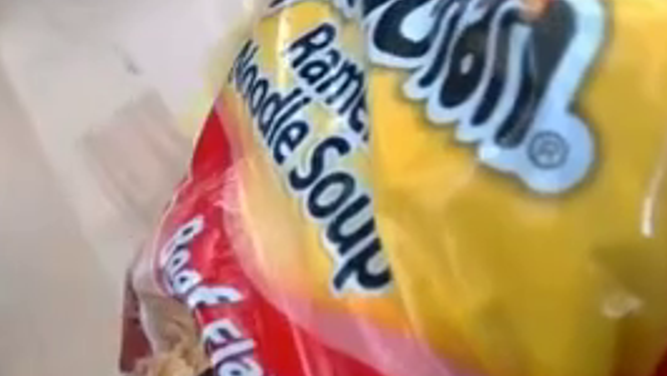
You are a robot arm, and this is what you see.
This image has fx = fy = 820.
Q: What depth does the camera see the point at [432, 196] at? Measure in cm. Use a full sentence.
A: The camera is separated from the point at [432, 196] by 7.3 cm.
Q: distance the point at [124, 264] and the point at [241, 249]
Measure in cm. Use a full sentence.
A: A straight line from the point at [124, 264] to the point at [241, 249] would be 16.9 cm long.
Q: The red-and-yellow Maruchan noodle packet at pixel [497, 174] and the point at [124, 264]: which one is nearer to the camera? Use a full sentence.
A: In the comparison between the red-and-yellow Maruchan noodle packet at pixel [497, 174] and the point at [124, 264], the closer to the camera is the red-and-yellow Maruchan noodle packet at pixel [497, 174].
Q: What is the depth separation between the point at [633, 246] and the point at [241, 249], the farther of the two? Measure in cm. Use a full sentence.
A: Along the optical axis, the point at [241, 249] lies beyond the point at [633, 246] by 2.0 cm.
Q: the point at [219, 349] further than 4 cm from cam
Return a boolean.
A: True
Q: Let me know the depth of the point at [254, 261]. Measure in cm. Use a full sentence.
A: The point at [254, 261] sits 8.4 cm from the camera.
